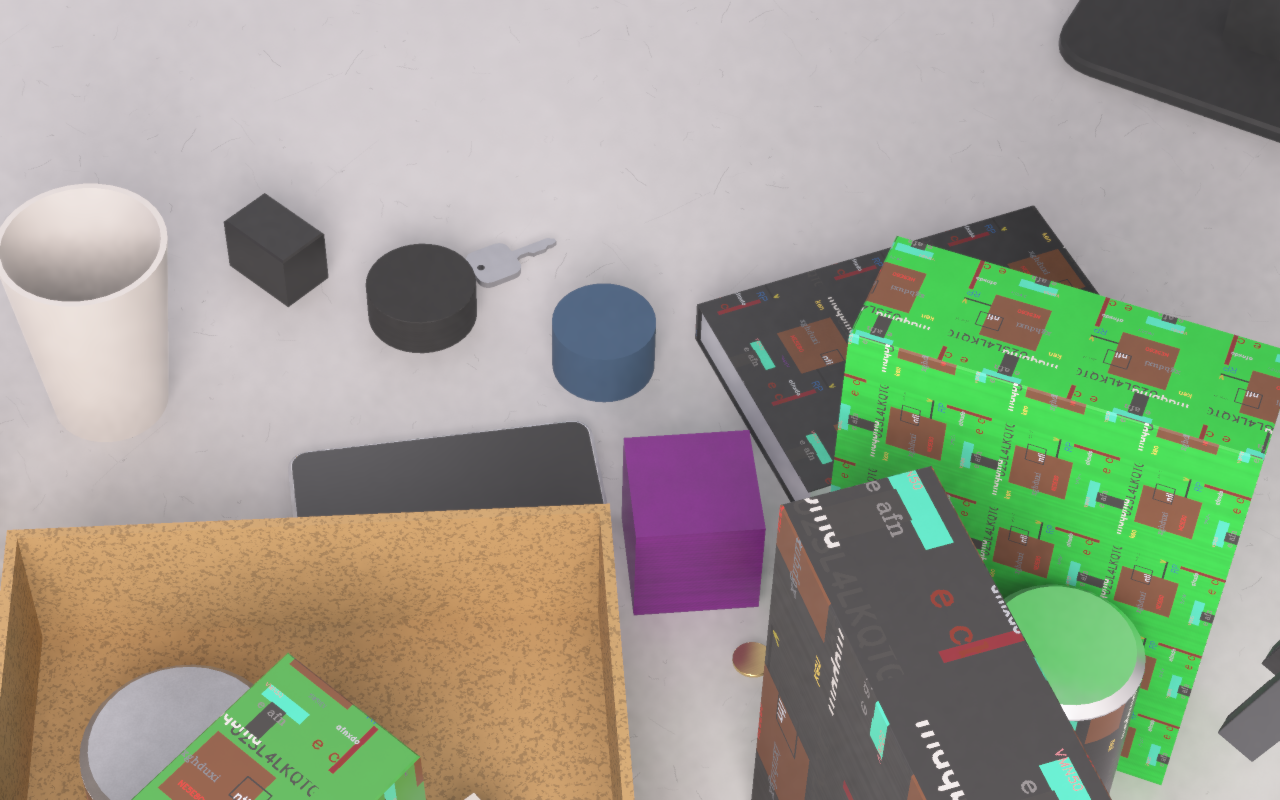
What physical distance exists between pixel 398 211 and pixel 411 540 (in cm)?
27.3

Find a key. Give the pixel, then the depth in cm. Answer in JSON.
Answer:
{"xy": [503, 261], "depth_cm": 133.1}

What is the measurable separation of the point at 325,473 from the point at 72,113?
0.30m

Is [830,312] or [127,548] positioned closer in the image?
[127,548]

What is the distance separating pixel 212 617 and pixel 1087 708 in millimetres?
399

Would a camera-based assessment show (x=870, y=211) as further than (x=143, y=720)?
Yes

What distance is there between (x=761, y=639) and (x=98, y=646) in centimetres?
29.9

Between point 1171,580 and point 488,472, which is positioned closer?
point 1171,580

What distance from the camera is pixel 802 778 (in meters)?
1.02

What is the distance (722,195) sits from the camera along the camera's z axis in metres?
1.37

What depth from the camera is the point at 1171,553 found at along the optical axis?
3.361 ft

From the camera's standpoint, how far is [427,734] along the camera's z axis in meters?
1.14

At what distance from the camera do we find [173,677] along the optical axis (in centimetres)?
111.6

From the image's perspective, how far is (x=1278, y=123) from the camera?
1.40m

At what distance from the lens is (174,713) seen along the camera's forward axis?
3.623 ft

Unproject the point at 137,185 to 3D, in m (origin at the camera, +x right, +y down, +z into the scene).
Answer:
(-0.264, -0.113, 1.367)

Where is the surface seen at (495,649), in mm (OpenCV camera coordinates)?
(-65, 112, 1172)

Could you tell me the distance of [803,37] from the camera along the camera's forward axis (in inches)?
57.32
